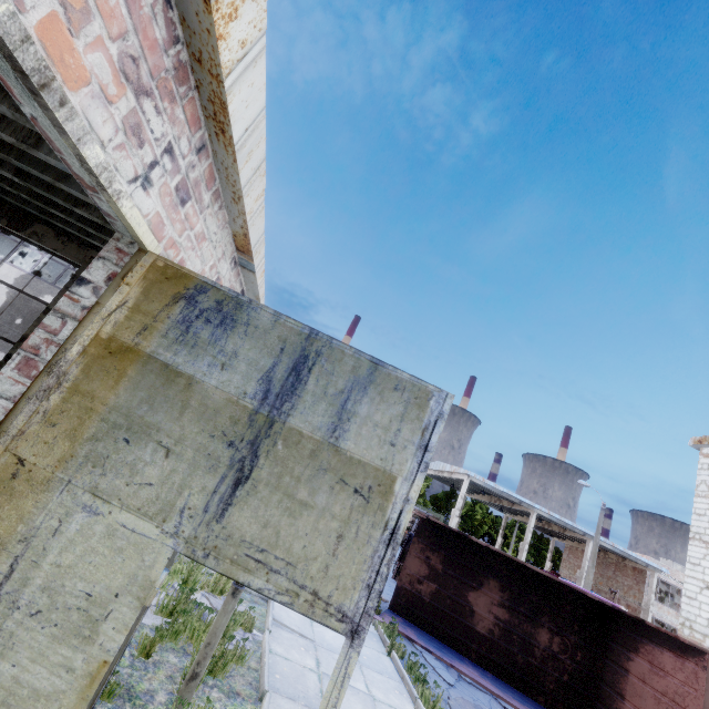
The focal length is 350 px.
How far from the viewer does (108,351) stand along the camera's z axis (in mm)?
2609

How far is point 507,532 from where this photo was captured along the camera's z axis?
60.7 meters

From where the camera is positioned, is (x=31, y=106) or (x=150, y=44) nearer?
(x=31, y=106)

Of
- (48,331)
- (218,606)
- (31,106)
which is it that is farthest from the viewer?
(218,606)

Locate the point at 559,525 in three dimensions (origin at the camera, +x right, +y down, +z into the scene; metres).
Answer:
(19.89, 16.57, 34.31)

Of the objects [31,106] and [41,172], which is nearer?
[31,106]

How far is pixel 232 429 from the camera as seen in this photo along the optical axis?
100 inches

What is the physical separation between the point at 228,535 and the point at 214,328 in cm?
148

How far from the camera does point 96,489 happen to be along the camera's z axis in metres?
2.34

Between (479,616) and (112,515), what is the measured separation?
38.6ft

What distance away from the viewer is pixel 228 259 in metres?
4.54

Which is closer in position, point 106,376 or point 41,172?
point 106,376

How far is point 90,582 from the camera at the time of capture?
2.19 metres

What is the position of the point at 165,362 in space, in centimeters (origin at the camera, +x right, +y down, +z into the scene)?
(-140, 6, 263)

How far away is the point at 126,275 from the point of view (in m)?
2.83

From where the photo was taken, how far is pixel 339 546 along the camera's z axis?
239cm

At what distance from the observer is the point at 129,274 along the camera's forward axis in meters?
2.80

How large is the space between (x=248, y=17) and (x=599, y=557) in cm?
5262

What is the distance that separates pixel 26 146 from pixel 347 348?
403 centimetres

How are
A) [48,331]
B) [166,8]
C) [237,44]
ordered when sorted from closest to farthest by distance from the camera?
[166,8], [237,44], [48,331]

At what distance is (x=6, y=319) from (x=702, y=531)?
98.2 feet

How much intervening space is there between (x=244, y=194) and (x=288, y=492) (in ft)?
9.22

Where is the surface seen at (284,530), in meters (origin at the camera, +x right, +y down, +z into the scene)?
(-0.47, 1.18, 2.39)
